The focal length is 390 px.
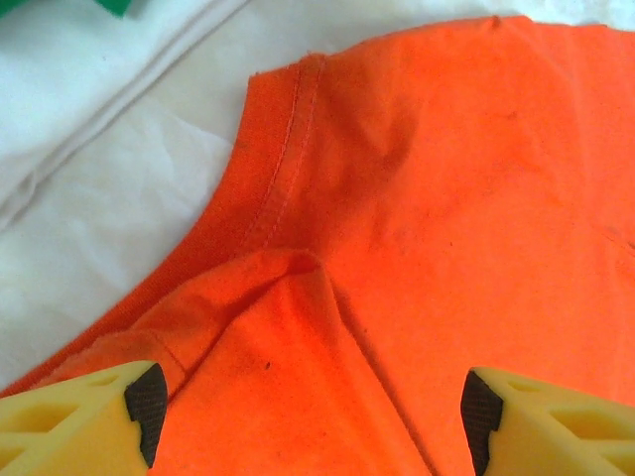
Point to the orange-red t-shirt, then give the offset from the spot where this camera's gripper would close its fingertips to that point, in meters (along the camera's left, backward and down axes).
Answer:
[446, 197], offset (-0.067, -0.099, -0.056)

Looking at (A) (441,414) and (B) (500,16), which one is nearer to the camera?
(A) (441,414)

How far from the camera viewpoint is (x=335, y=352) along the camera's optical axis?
16.0 centimetres

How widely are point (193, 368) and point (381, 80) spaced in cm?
14.2

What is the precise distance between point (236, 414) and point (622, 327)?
0.253m

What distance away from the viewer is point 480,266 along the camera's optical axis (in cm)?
20.3

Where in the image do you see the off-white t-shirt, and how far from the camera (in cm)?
(59,89), 11.2 cm

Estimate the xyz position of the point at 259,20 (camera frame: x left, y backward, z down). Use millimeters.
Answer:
(21, -158, -90)

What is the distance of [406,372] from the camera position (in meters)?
0.182

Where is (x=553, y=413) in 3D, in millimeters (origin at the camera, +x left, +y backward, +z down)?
(-44, -69, 31)

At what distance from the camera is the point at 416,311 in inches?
7.30

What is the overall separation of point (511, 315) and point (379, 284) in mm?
88

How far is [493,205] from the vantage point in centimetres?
20.6

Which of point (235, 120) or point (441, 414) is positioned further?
point (441, 414)

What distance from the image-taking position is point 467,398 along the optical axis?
0.302 feet

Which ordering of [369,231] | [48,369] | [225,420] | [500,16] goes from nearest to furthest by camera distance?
[48,369] → [225,420] → [369,231] → [500,16]

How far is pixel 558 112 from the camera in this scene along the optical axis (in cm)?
22.7

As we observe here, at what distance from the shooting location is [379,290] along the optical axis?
0.177 metres

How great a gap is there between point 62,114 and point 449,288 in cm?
17.5
